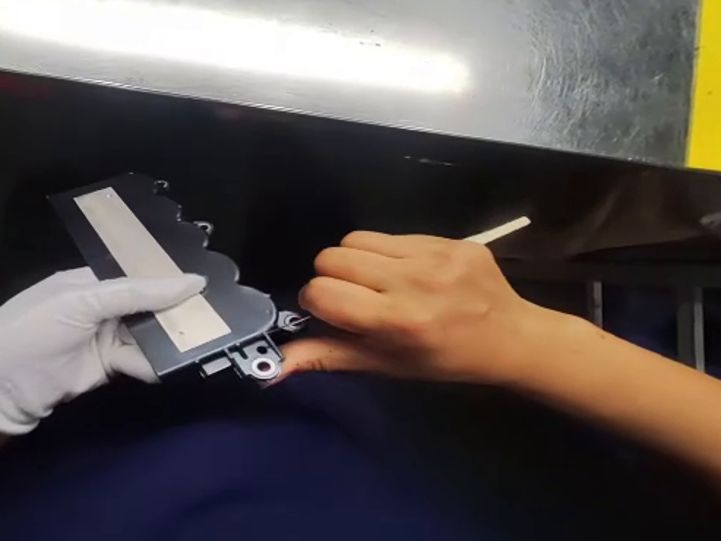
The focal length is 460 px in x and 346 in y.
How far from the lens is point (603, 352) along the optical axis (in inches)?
9.97

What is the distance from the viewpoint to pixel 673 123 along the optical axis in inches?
14.97

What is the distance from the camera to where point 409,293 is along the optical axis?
202 mm

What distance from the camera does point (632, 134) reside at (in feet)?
1.20

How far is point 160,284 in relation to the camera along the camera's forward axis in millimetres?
195

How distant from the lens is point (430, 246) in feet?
0.71

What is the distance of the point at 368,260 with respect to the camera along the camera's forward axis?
21.0cm

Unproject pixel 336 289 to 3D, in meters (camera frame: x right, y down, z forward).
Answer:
(-0.011, 0.010, 0.201)

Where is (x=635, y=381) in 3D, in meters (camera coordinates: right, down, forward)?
(0.107, 0.061, 0.256)

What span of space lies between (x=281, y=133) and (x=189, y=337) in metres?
0.67

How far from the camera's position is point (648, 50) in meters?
0.37

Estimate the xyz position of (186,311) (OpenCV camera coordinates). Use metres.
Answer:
(-0.079, 0.027, 0.205)

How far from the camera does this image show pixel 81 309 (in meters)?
0.17

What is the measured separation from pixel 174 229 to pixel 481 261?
0.486 ft
